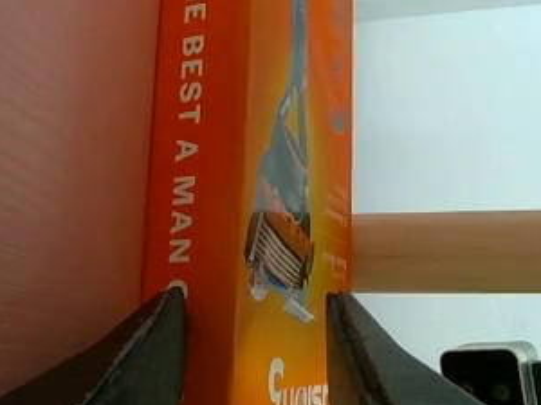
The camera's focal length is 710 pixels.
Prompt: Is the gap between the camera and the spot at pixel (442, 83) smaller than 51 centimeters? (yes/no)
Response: no

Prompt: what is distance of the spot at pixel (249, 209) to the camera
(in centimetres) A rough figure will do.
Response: 16 centimeters

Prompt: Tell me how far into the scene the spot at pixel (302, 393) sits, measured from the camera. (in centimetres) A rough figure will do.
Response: 19 centimeters

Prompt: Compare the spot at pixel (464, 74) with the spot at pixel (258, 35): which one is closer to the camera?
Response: the spot at pixel (258, 35)

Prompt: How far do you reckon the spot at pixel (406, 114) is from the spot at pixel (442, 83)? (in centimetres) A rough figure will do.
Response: 4 centimeters

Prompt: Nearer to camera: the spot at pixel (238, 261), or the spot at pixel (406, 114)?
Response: the spot at pixel (238, 261)

